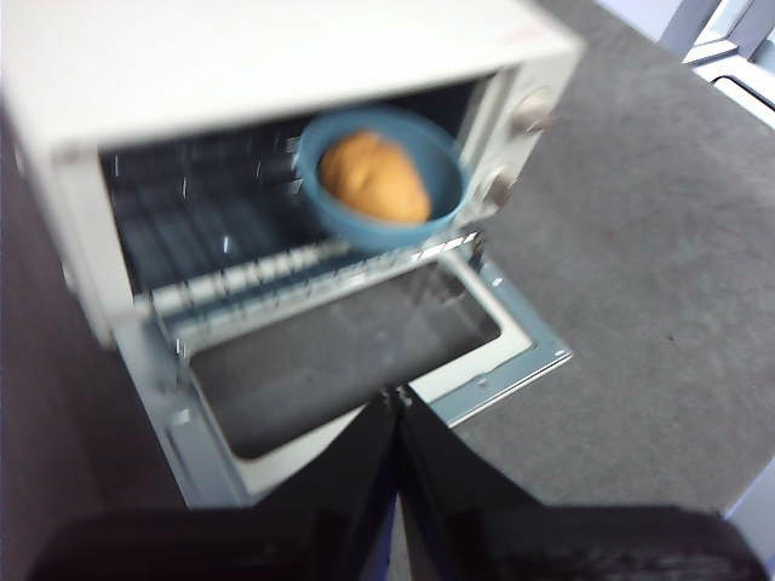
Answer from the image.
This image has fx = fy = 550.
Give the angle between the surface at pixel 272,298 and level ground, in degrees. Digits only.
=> 62
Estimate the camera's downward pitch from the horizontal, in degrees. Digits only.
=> 50
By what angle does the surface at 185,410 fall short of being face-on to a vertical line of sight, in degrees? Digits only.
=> 10
